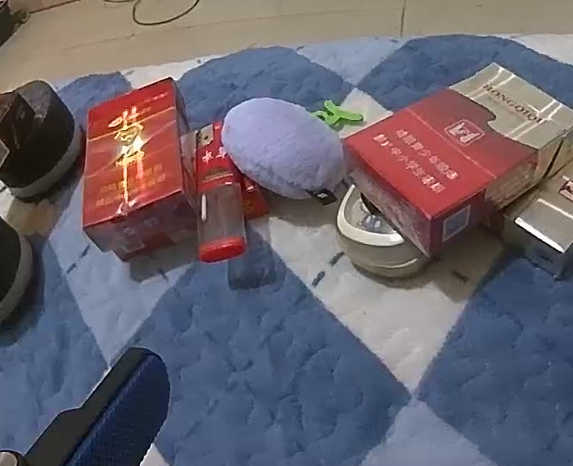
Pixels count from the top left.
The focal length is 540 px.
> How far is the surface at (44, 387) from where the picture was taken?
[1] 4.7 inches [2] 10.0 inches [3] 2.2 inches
[2] 10.0 inches
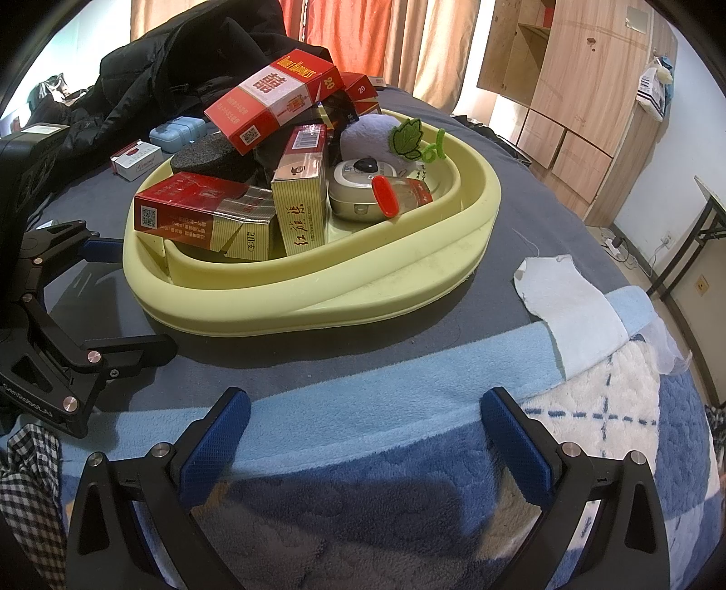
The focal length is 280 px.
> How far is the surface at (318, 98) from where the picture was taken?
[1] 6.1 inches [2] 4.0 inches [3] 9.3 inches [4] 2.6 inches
[1] 6.1 inches
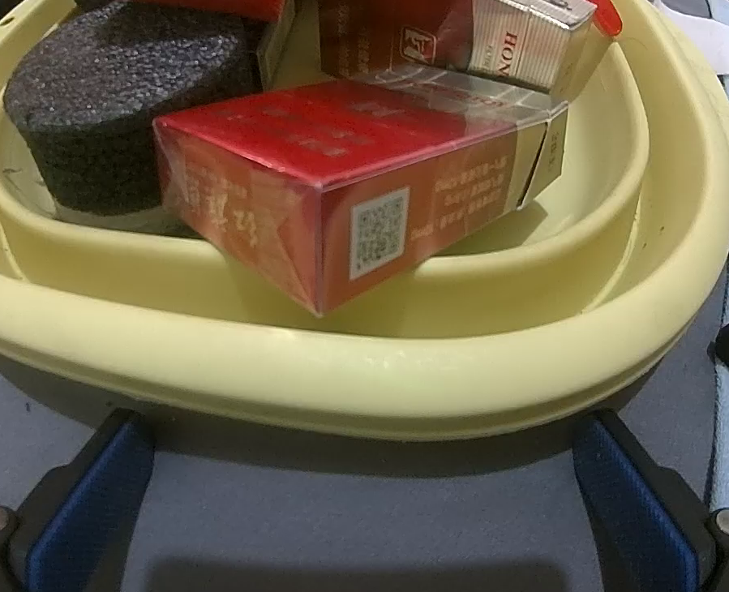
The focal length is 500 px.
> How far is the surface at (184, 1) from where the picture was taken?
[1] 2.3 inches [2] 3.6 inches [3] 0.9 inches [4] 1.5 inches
[2] 3.6 inches
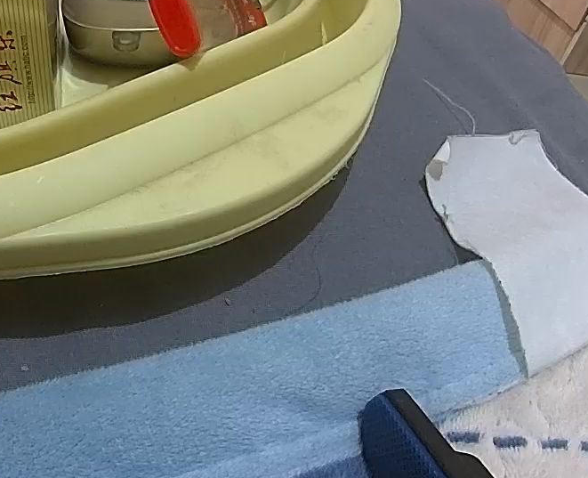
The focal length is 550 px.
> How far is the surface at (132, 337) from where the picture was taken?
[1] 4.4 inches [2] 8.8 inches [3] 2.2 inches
[1] 4.4 inches
